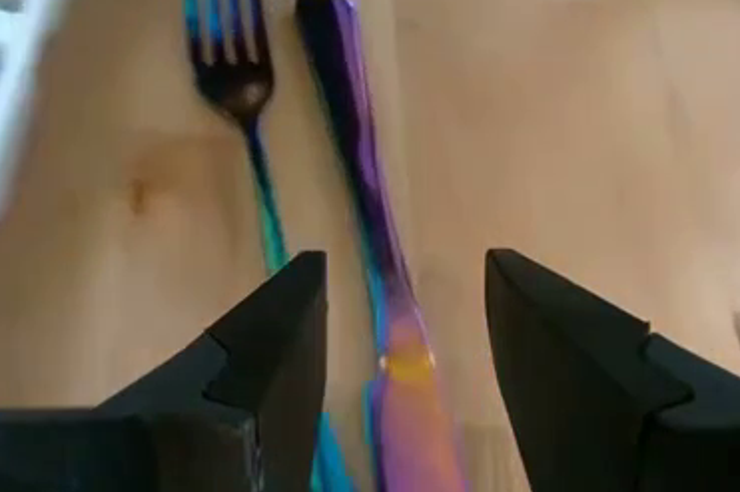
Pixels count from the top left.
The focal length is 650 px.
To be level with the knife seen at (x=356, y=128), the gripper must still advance 88 mm.
